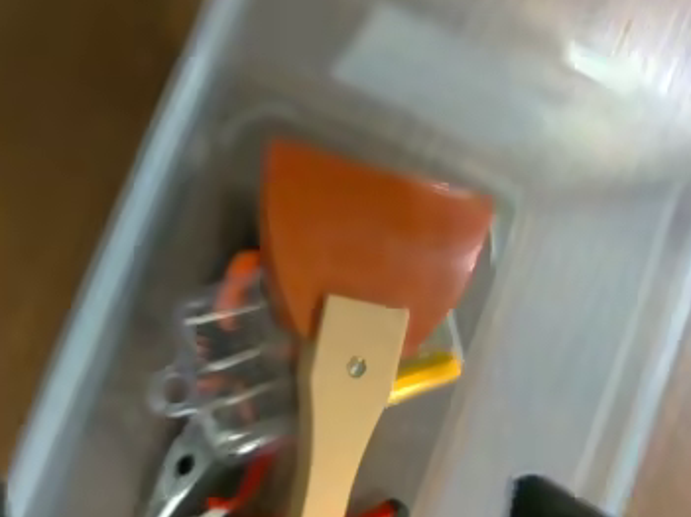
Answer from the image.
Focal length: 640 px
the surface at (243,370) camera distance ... 267 mm
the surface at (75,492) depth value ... 261 mm
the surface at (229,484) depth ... 274 mm
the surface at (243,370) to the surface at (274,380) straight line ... 14 mm
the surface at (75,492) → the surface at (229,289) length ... 112 mm
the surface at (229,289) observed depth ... 267 mm
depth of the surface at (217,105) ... 289 mm
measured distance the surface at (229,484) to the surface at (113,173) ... 147 mm
